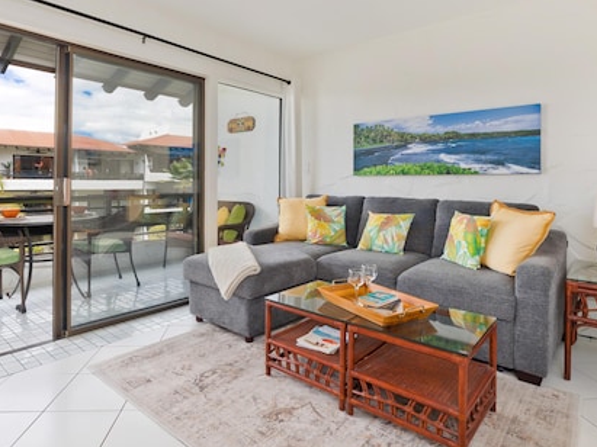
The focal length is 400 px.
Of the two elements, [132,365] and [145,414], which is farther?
[132,365]

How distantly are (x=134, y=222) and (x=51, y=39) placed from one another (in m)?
1.44

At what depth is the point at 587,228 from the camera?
3154 millimetres

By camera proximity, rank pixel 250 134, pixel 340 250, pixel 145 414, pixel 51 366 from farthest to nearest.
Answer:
pixel 250 134 → pixel 340 250 → pixel 51 366 → pixel 145 414

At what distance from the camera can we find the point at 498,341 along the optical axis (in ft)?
7.96

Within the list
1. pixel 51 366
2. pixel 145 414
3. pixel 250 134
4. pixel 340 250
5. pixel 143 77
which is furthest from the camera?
pixel 250 134

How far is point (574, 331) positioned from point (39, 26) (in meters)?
3.77

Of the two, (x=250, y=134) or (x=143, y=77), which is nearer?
(x=143, y=77)

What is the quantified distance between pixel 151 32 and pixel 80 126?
3.20 feet

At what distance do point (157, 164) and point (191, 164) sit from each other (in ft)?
1.24

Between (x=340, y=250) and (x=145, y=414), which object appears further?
(x=340, y=250)

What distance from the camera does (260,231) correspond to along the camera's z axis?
377 centimetres

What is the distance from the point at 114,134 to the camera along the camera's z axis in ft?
9.37

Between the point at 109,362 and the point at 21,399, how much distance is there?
50 cm

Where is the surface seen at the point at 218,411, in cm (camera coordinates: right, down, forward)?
(-39, 87, 193)

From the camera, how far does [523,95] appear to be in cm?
330

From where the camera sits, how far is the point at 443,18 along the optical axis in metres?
3.50

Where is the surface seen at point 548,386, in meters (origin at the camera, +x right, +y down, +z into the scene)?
(1.27, 0.83, 2.34)

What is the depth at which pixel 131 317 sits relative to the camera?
10.1ft

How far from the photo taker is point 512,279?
2.51m

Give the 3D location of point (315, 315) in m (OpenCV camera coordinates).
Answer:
(0.07, 0.45, 2.05)

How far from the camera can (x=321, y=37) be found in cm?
385

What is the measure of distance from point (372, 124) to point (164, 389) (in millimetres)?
3045
